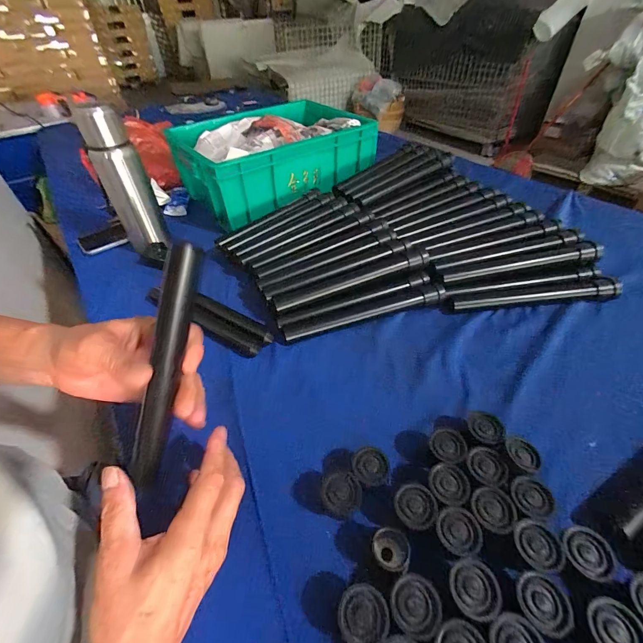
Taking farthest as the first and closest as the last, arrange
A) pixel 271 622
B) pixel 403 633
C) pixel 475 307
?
pixel 475 307 → pixel 271 622 → pixel 403 633

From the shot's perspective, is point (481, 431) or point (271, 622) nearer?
point (271, 622)

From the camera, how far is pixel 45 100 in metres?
1.309

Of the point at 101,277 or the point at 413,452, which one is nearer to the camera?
the point at 413,452

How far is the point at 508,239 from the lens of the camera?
52.8cm

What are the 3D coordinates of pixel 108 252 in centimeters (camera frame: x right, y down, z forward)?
(-41.1, -13.5, 62.4)

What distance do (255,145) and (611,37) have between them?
251.6cm

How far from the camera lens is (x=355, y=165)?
75.3 cm

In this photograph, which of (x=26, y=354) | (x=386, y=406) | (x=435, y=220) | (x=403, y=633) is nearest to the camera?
(x=403, y=633)

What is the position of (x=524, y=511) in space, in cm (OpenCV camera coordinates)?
(17.0, 15.8, 27.1)

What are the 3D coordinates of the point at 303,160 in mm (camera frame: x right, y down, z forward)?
(-35, -330, 652)

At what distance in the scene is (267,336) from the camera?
1.499 feet

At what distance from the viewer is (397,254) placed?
1.659 ft

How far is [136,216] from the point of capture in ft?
1.935

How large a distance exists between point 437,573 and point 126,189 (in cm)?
67.4

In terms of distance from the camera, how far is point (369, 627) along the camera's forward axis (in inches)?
8.91

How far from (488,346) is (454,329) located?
4.8cm

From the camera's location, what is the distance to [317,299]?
471 mm

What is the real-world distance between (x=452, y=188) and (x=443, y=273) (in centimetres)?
26.2

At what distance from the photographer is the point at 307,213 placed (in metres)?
0.614

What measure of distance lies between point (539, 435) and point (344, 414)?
20.7 centimetres

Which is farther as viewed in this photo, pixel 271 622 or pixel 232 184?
pixel 232 184

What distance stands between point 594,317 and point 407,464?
35.4 cm
